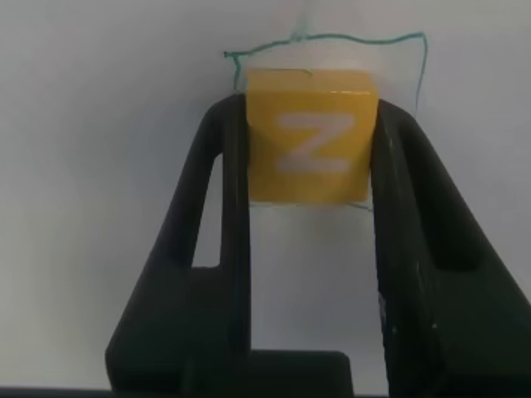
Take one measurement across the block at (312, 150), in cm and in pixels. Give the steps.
Actual size ≈ 3.3 cm
Edge pixels: (312, 71), (312, 202)
Size in the image = 202 − 71 = 131 px
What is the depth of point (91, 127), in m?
0.127
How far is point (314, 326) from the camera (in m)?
0.161
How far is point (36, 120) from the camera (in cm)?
12.5
